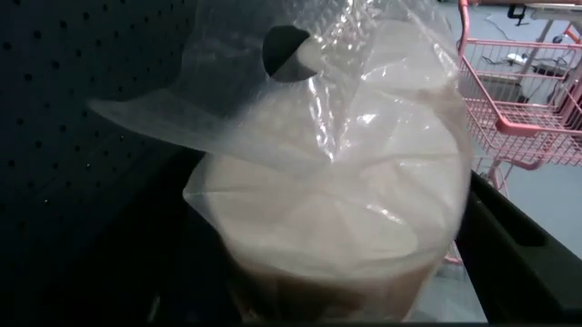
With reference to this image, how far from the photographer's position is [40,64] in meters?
0.250

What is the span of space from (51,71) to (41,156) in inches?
2.94

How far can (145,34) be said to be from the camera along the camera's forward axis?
331 millimetres

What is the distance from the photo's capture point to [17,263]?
238 mm

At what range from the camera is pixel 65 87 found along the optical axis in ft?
0.877

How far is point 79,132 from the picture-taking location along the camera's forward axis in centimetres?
28.1

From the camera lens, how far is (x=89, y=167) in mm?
289

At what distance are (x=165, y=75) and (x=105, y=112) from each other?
0.315 ft

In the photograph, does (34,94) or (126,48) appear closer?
(34,94)

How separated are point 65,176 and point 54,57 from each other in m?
0.105

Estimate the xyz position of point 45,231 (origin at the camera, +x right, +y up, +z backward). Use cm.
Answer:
(-20.9, -5.2, -25.2)

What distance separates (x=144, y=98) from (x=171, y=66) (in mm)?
64

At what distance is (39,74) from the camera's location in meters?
0.250

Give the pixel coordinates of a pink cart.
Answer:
[526,100]

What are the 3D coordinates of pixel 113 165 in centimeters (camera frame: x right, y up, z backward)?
(-18.7, 0.4, -31.2)

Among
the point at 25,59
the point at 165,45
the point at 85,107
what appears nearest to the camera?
the point at 25,59

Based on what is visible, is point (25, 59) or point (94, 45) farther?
point (94, 45)

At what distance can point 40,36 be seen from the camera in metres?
0.249
